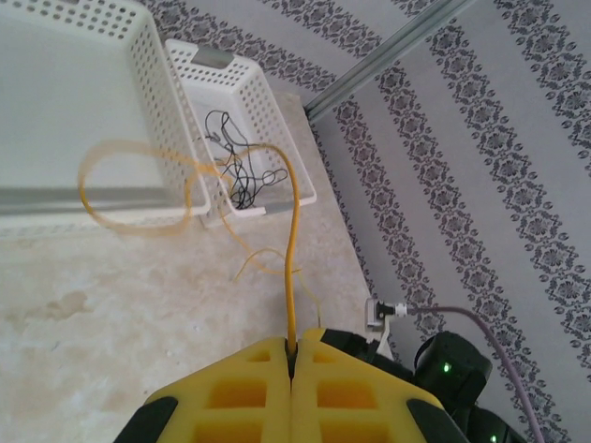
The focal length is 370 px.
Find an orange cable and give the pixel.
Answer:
[293,240]

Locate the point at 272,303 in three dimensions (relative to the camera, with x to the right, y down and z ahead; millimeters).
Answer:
(-38, 135, 602)

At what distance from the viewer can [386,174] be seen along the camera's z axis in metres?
0.869

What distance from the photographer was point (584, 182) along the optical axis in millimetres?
629

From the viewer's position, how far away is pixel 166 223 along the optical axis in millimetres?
502

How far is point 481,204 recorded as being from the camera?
73.5 centimetres

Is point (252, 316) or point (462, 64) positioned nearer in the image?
point (252, 316)

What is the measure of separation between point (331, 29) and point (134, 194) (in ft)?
1.693

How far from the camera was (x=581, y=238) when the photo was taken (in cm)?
63.2

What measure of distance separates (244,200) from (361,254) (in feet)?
1.262

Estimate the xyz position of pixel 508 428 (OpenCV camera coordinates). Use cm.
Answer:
(25.4, 24.8, 43.9)

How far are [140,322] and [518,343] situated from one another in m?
0.670

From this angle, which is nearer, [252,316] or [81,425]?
[81,425]

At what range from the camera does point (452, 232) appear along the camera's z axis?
77.2 cm

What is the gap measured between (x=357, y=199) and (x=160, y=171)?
1.707ft

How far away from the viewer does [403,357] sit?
84.4cm

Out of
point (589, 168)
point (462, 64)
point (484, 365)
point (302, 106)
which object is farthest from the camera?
point (302, 106)

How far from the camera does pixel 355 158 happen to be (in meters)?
0.921
